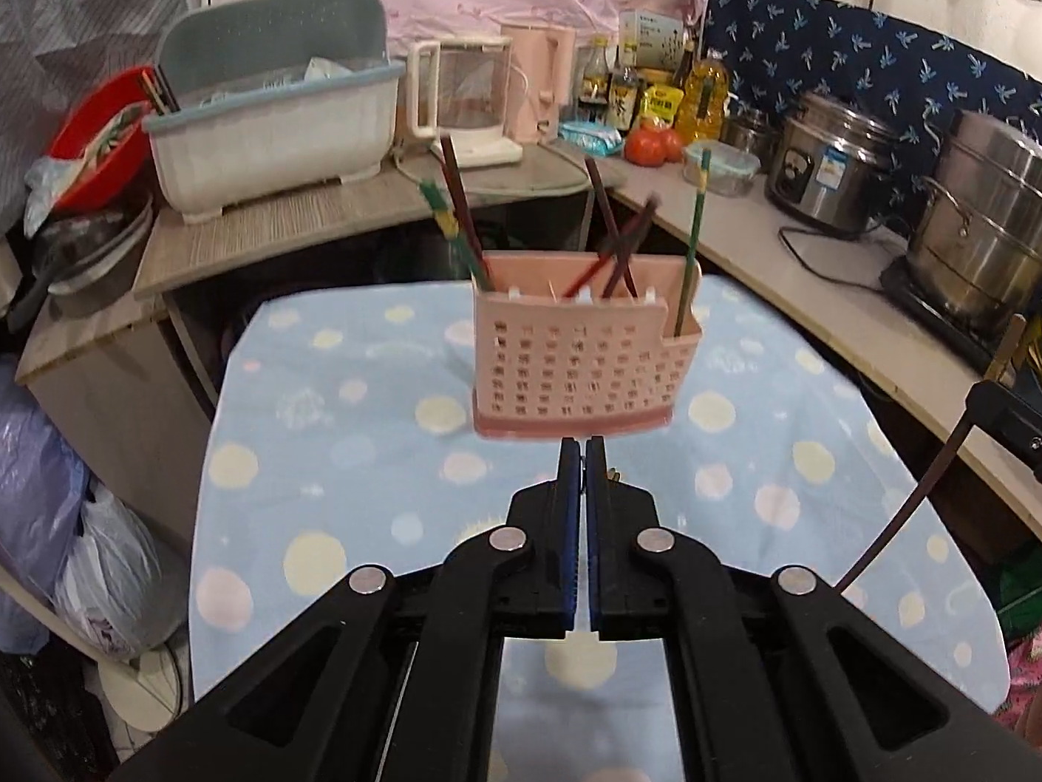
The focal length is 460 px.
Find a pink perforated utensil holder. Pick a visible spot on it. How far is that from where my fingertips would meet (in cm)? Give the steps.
Where the fingertips would meet: pixel (581, 449), depth ≈ 13.1 cm
Pink perforated utensil holder: pixel (559, 369), depth ≈ 34.9 cm
Forward = object depth − fingertip depth = 34.9 − 13.1 = 21.8 cm
Right of the fingertips ≈ -1.8 cm
Down from the fingertips ≈ -0.5 cm
Distance = √(forward² + right² + down²) = √(21.8² + (-1.8)² + (-0.5)²) = 21.9 cm
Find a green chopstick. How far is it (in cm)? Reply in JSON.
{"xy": [443, 216], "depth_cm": 23.1}
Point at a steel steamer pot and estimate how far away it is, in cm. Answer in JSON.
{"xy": [957, 253], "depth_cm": 52.1}
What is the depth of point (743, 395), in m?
0.47
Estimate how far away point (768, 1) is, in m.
0.93
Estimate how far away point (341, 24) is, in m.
0.56
